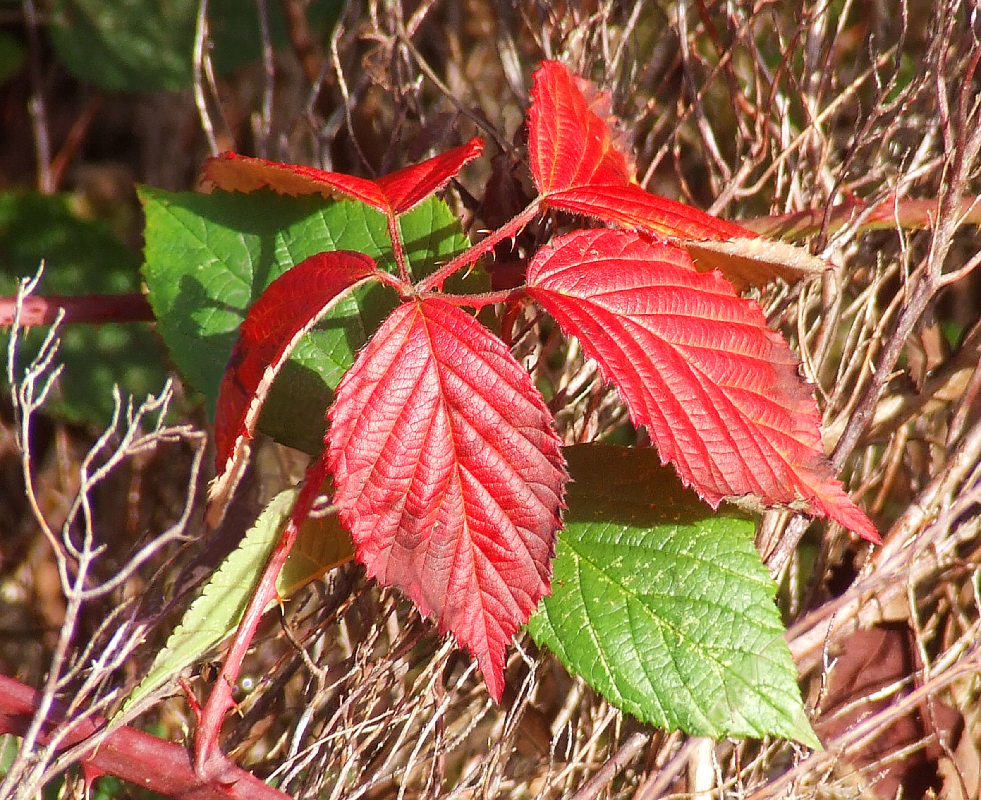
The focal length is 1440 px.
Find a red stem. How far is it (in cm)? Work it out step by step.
Position in the image: (244, 636)
Edge pixels: (197, 772), (324, 453)
Apparent size = sqrt((324 - 197)^2 + (772 - 453)^2) = 343 px
Actual size: about 5.4 cm
Distance from the camera = focal length * actual size / apparent size = 1440 * 5.4 / 343 = 22.7 cm
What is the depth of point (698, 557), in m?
0.232
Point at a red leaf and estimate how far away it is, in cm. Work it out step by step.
Position in the image: (448, 475)
Edge pixels: (407, 304), (498, 699)
Apparent size = sqrt((498 - 407)^2 + (699 - 304)^2) = 405 px
Actual size: about 6.1 cm
Distance from the camera = focal length * actual size / apparent size = 1440 * 6.1 / 405 = 21.7 cm
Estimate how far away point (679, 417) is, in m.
0.218
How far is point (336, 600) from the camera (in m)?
0.263
